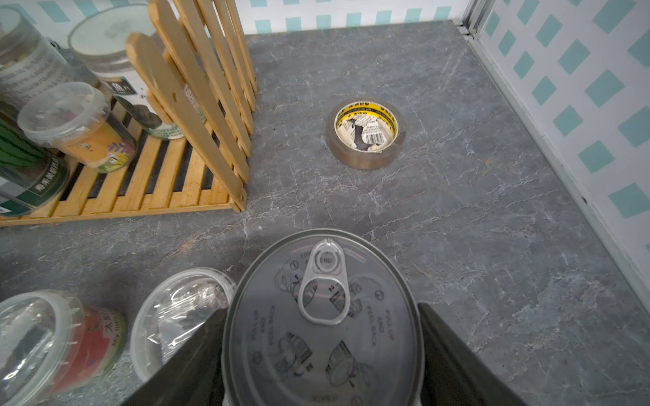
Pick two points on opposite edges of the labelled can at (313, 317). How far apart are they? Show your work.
Real span ≈ 7.6 cm
Edges: (227, 317), (418, 317)
Apparent span = 418 - 227 = 191 px
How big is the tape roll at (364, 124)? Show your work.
Real span ≈ 9.8 cm
Edges: (328, 115), (399, 149)
Apparent span = √((399 - 328)² + (149 - 115)²) = 79 px
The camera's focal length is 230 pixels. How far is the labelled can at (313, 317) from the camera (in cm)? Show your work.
Depth = focal length · real span / apparent span = 230 · 7.6 / 191 = 9.2 cm
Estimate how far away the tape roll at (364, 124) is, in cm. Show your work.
Depth = focal length · real span / apparent span = 230 · 9.8 / 79 = 28.5 cm
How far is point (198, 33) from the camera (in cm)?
17.3
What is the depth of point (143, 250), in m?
0.242
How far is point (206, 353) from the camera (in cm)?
7.7
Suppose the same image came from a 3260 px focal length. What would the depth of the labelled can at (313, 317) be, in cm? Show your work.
Depth = focal length · real span / apparent span = 3260 · 7.6 / 191 = 129.7 cm
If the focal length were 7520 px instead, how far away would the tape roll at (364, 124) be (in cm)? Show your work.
Depth = focal length · real span / apparent span = 7520 · 9.8 / 79 = 932.9 cm
